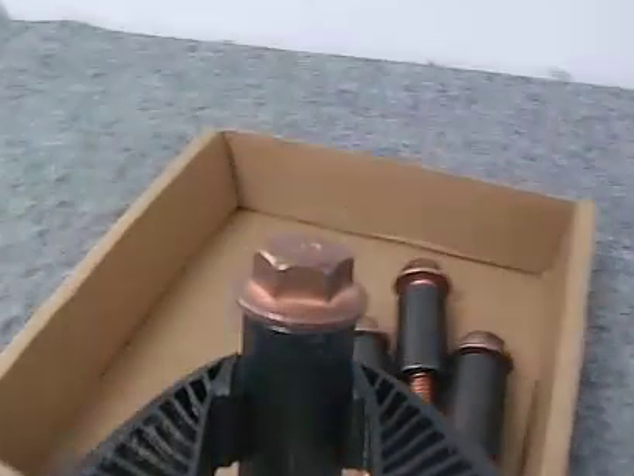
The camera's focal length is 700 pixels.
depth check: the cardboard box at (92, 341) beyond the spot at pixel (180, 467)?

Yes

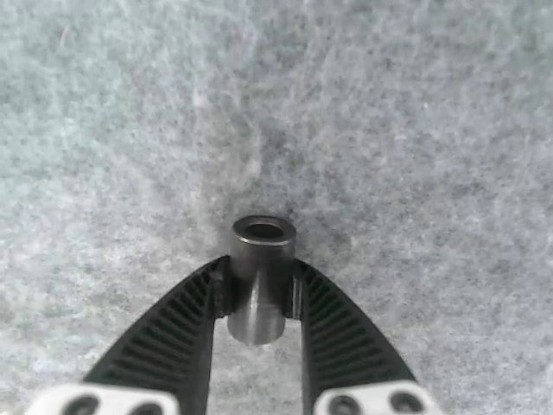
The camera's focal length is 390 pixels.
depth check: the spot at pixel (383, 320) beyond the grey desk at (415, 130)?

Yes

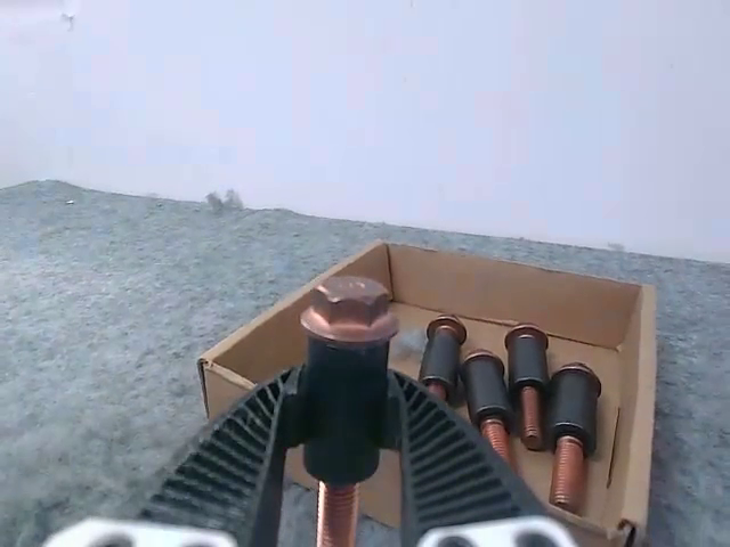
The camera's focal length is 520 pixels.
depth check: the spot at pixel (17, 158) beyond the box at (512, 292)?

Yes

